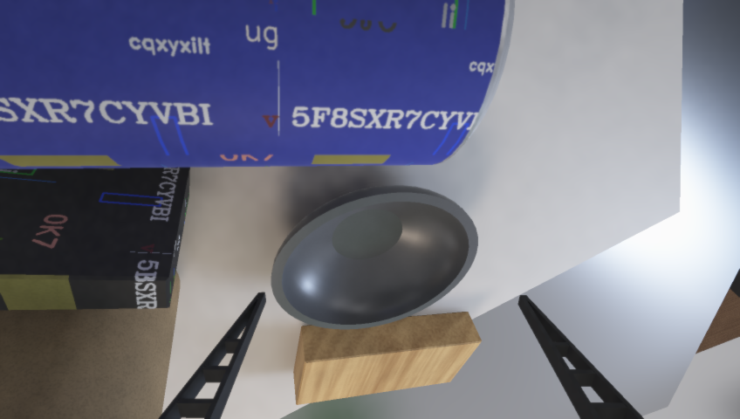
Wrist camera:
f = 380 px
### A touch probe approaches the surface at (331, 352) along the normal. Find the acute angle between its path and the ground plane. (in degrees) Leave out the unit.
0

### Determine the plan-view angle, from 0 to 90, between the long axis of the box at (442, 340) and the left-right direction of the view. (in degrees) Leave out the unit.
12

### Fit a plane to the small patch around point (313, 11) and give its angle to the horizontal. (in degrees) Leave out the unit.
24

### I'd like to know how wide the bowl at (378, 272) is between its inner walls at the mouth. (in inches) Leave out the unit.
3.5

